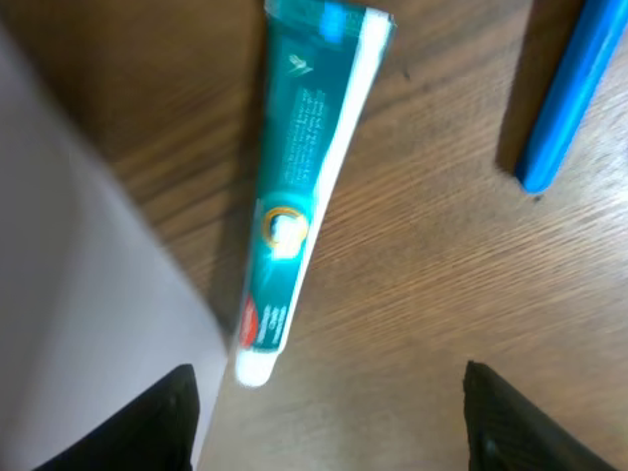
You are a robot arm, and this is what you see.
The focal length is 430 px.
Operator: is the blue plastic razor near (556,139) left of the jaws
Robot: no
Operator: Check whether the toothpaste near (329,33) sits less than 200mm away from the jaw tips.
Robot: yes
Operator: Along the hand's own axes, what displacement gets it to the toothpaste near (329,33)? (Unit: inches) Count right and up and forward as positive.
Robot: 0.1, 2.8, 2.4
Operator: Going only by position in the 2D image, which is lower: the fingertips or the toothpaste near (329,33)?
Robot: the fingertips
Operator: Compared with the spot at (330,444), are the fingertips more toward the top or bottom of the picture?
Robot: top
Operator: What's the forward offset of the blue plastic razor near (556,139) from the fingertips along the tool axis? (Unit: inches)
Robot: 2.6
